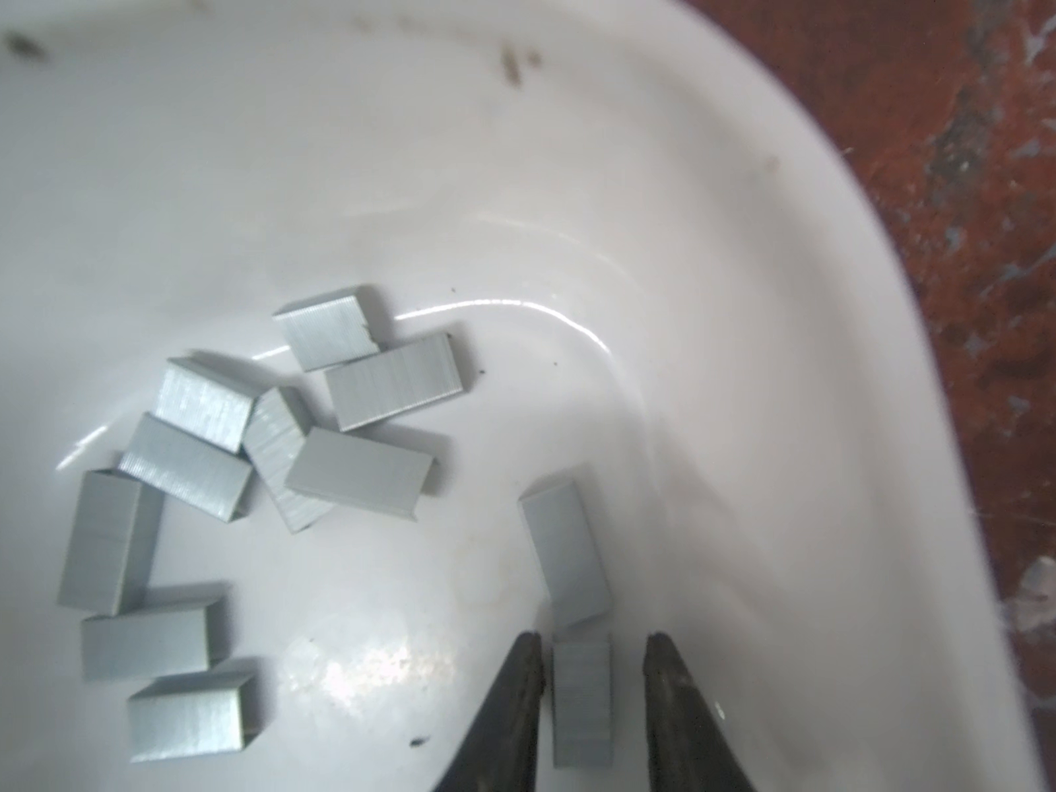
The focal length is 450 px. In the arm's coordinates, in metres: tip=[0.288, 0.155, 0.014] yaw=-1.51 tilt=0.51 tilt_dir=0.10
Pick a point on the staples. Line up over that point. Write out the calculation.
Staples: at (361, 473)
Going straight down, the gripper lands at: (582, 652)
Error right in the image ≈ -0.046 m
Error up in the image ≈ 0.036 m
Image right, in the arm's axes = (cos(yaw), sin(yaw)) = (cos(-1.51), sin(-1.51)) = (0.061, -0.998)
Image up, in the arm's axes = (-sin(yaw), cos(yaw)) = (0.998, 0.061)
Move = error right × image right + error up × image up = -0.046 × (0.061, -0.998) + 0.036 × (0.998, 0.061) = (0.033, 0.048) m
New position = tip + move = (0.288, 0.155) + (0.033, 0.048) = (0.321, 0.203) m
Length of the move = √(0.033² + 0.048²) = 0.058 m
Lined up before moving (within 0.02 m)? 0.058 ≥ 0.02, so no
